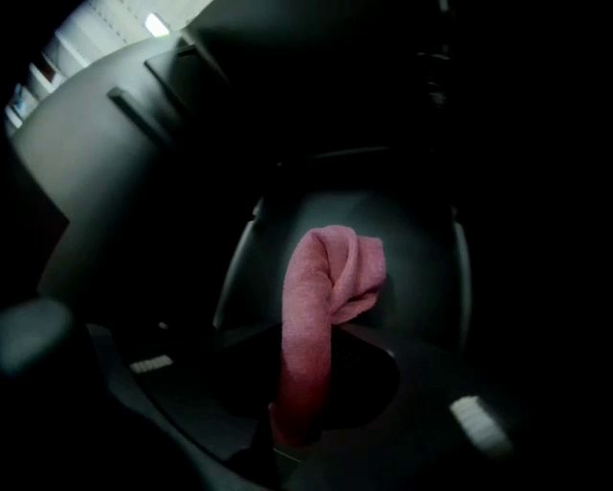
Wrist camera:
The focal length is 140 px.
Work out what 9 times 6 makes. It makes 54.
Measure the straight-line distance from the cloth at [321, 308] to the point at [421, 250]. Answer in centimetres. 11.2 centimeters.
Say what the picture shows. It shows a pinkish-red piece of fabric against dark, mostly black surroundings.
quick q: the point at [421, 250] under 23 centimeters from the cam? Yes.
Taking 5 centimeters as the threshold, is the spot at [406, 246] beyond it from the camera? Yes.
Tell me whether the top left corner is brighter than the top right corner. Yes, the top left corner is brighter.
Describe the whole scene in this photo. A pinkish-red cloth, bunched into a curved shape, stands out near the middle of a very dark view. Around it are black and dark grey surfaces, with a few small pale patches lower down. A brighter area shows in the top left corner.
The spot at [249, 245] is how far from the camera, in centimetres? 19.9 centimeters.
